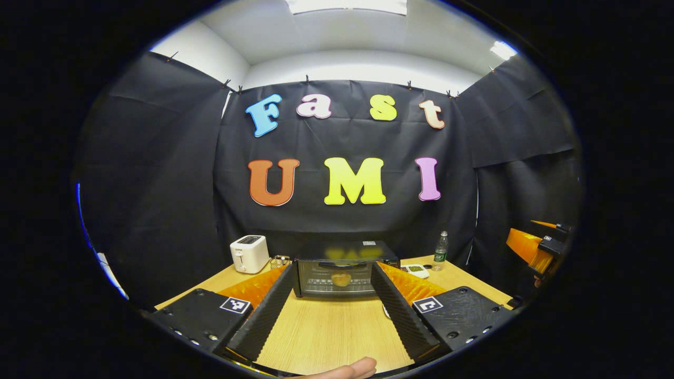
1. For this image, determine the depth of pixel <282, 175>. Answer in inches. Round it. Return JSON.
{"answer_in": 35}
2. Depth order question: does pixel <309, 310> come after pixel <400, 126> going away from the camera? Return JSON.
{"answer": false}
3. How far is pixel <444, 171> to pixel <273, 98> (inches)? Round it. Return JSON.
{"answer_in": 48}
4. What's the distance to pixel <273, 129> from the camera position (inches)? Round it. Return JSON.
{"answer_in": 36}
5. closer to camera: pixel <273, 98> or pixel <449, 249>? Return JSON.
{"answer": "pixel <449, 249>"}
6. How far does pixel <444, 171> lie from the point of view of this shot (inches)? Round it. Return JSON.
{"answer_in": 34}
